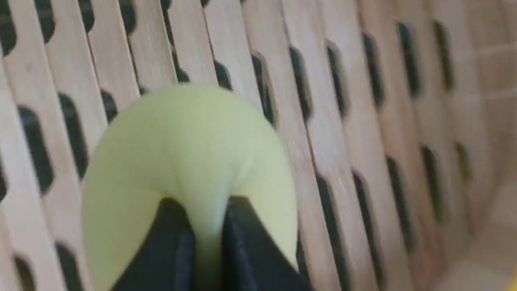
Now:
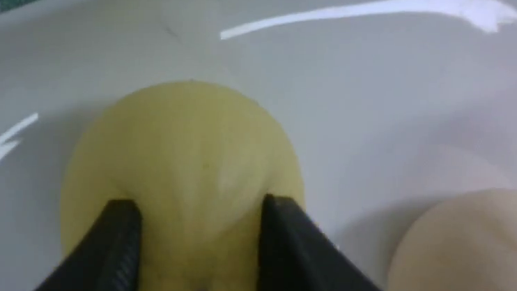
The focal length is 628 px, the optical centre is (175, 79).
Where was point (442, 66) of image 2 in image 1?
out of view
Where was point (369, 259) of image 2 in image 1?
out of view
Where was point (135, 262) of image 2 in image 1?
on the gripper
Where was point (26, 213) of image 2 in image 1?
out of view
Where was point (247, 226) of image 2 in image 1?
moved
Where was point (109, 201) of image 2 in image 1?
on the gripper
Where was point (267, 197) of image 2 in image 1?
on the gripper
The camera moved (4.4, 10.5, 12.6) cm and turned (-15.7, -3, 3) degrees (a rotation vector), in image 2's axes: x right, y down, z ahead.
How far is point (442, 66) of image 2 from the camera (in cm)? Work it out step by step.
In image 1: out of view, so can't triangulate
Depth: about 14.9 cm
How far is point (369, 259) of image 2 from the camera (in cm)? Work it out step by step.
In image 1: out of view, so can't triangulate
Depth: about 15.6 cm
